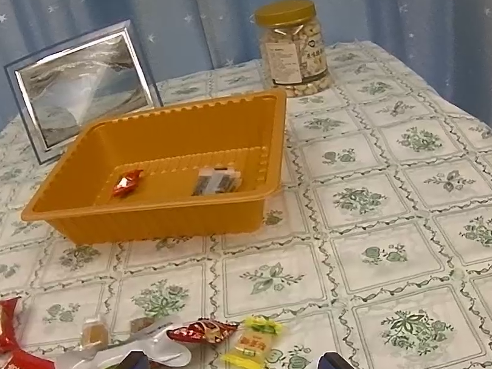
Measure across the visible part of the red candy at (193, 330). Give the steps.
Real span ~ 4.7 cm
Opposite edges: (172, 329), (233, 333)
Apparent span = sqrt((233 - 172)**2 + (333 - 329)**2) = 61 px
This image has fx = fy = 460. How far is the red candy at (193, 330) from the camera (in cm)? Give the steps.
Depth = focal length * real span / apparent span = 460 * 4.7 / 61 = 35.4 cm
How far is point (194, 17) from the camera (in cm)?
81.1
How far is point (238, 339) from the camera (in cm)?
33.1
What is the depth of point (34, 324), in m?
0.41
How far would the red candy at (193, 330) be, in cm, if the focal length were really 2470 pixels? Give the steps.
Depth = focal length * real span / apparent span = 2470 * 4.7 / 61 = 190.3 cm
